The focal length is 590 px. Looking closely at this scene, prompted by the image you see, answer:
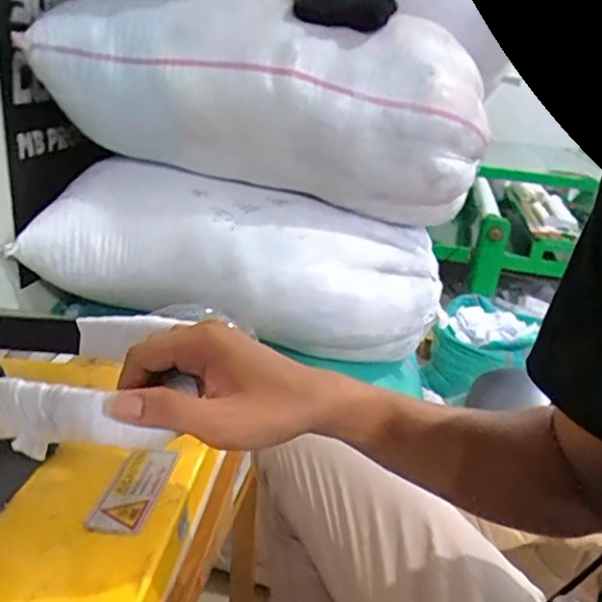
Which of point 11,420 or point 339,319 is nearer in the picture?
point 11,420

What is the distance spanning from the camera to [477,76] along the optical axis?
1193 mm

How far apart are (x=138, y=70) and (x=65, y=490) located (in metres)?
0.978

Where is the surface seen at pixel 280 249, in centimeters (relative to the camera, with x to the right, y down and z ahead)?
(-4.3, -10.6, 120.5)

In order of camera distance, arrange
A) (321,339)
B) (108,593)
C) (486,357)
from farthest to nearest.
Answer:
(486,357), (321,339), (108,593)

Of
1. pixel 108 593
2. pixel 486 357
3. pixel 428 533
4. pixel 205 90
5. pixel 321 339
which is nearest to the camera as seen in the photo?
pixel 108 593

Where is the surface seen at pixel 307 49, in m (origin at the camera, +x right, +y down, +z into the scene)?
(0.012, -0.481, 1.125)

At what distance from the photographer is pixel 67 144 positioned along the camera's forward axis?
1.414 meters

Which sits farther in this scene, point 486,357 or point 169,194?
point 486,357

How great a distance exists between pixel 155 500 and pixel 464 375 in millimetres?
2071

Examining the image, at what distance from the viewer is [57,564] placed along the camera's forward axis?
354 mm

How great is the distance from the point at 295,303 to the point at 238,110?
39.8cm

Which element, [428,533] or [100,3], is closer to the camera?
[428,533]

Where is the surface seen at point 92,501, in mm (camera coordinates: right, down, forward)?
(-147, 142, 412)

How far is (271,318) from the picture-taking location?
3.918 feet

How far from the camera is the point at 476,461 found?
0.415m

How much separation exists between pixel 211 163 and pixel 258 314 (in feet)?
1.040

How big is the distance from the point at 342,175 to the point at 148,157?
433 mm

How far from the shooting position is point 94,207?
123.1cm

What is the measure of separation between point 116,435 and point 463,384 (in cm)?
212.8

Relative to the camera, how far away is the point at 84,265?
1221 millimetres

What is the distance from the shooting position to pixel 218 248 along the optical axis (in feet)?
4.004

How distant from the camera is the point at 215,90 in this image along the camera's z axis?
110.5 centimetres
